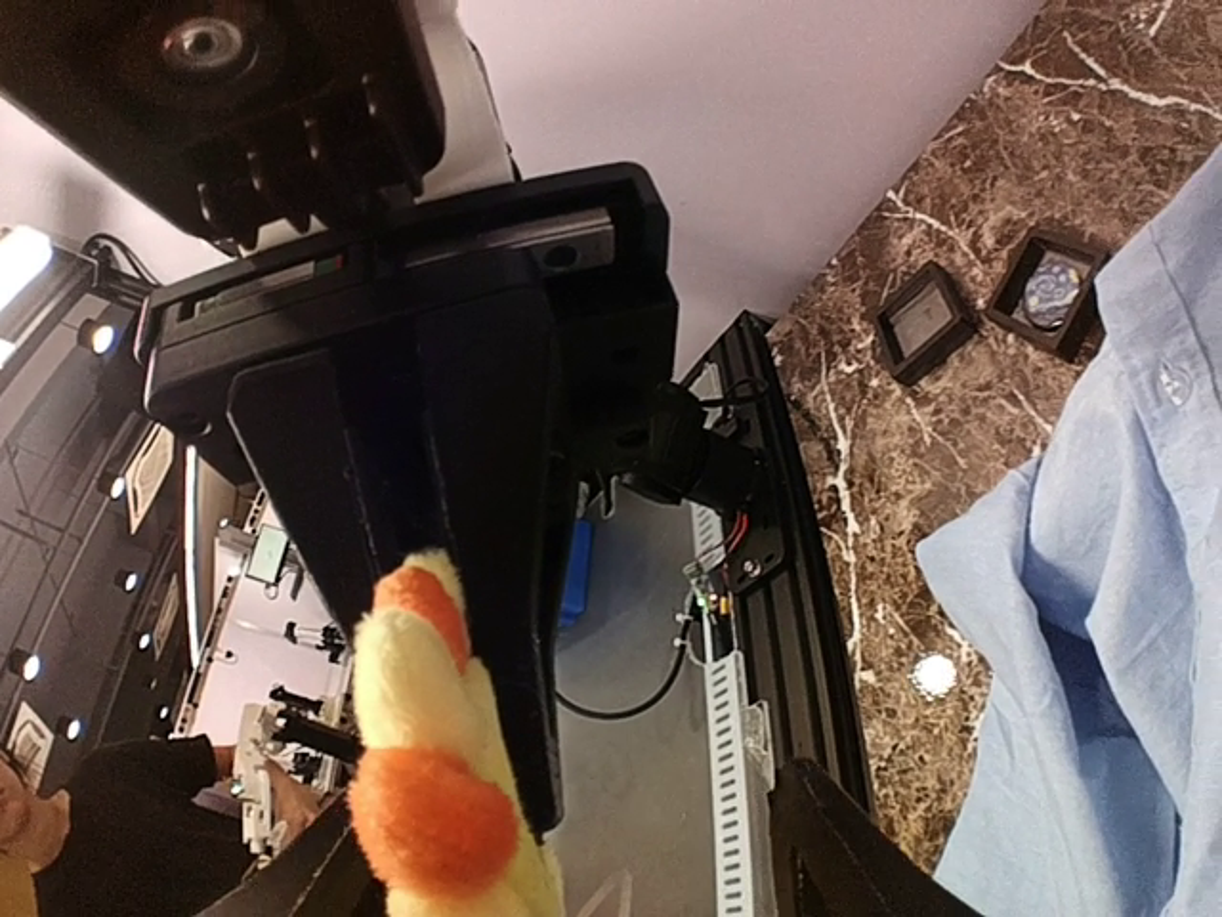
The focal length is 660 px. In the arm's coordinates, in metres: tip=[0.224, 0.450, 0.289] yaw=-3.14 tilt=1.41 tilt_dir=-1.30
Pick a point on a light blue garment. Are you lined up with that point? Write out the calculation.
Light blue garment: at (1079, 574)
Spot straight below the gripper: (1070, 819)
Offset right in the image ≈ 0.039 m
Offset up in the image ≈ 0.086 m
Image right, in the arm's axes = (cos(yaw), sin(yaw)) = (cos(-3.14), sin(-3.14)) = (-1.000, -0.002)
Image up, in the arm's axes = (-sin(yaw), cos(yaw)) = (0.002, -1.000)
Move = offset right · image right + offset up · image up = 0.039 · (-1.000, -0.002) + 0.086 · (0.002, -1.000) = (-0.039, -0.086) m
Target = tip + move = (0.224, 0.450) + (-0.039, -0.086) = (0.185, 0.364) m
Length of the move = √((-0.039)² + (-0.086)²) = 0.094 m
Lined up (within 0.02 m)? 0.094 ≥ 0.02, so no
